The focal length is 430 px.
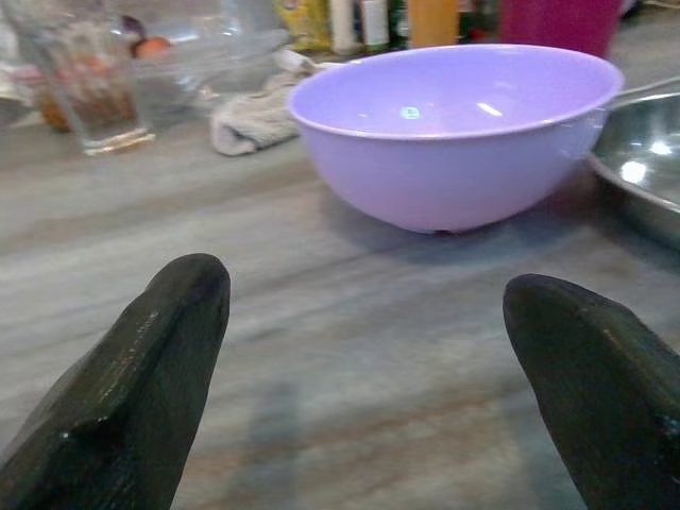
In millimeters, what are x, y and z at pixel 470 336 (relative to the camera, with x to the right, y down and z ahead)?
(44, 28, 150)

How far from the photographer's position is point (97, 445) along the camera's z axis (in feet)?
0.178

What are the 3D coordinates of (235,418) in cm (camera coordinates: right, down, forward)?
(-3.4, 5.1, 13.6)

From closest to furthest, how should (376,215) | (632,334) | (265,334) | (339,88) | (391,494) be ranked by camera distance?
1. (632,334)
2. (391,494)
3. (265,334)
4. (376,215)
5. (339,88)

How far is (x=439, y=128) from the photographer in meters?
0.244

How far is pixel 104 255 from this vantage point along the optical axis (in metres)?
0.226

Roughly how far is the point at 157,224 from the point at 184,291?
186mm

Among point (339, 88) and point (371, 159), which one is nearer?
point (371, 159)

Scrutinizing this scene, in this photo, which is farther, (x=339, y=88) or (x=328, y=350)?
(x=339, y=88)

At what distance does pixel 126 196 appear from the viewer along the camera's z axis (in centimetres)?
28.5

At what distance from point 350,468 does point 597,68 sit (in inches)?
7.30

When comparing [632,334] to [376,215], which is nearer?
[632,334]

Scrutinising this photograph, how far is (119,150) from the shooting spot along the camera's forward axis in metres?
0.361

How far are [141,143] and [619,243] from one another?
1.174 ft

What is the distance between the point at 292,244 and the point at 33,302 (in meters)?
0.124

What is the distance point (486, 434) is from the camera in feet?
0.400

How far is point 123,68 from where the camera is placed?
34.3 centimetres

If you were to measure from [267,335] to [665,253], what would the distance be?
6.28 inches

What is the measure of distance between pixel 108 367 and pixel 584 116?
0.153m

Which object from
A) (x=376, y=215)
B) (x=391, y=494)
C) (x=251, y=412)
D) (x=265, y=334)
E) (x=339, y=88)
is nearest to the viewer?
(x=391, y=494)

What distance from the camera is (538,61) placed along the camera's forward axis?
0.709ft

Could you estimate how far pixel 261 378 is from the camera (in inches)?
5.79

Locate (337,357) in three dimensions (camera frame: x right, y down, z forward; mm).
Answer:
(-2, 36, 150)
